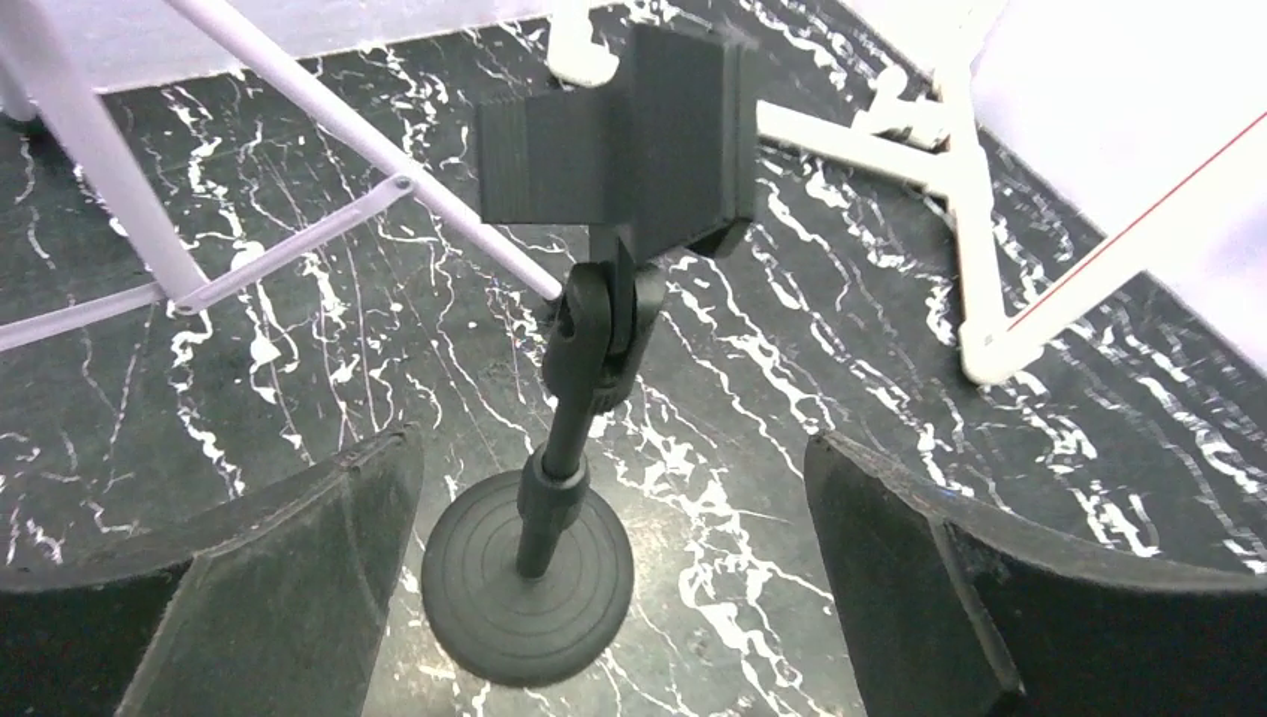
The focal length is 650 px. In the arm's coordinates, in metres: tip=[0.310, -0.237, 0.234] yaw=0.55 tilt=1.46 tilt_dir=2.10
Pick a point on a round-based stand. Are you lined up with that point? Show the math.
Round-based stand: at (525, 631)
Going straight down, the gripper lands at: (611, 441)
Error right in the picture ≈ -0.006 m
Error up in the picture ≈ -0.004 m
Picture right, in the arm's axes = (cos(yaw), sin(yaw)) = (cos(0.55), sin(0.55)) = (0.853, 0.523)
Picture up, in the arm's axes = (-sin(yaw), cos(yaw)) = (-0.523, 0.853)
Move = error right · picture right + error up · picture up = -0.006 · (0.853, 0.523) + (-0.004) · (-0.523, 0.853) = (-0.003, -0.007) m
Goal = tip + move = (0.310, -0.237) + (-0.003, -0.007) = (0.307, -0.244) m
Length of the move = √((-0.003)² + (-0.007)²) = 0.008 m
Lined up (within 0.02 m)? 0.008 < 0.02, so yes
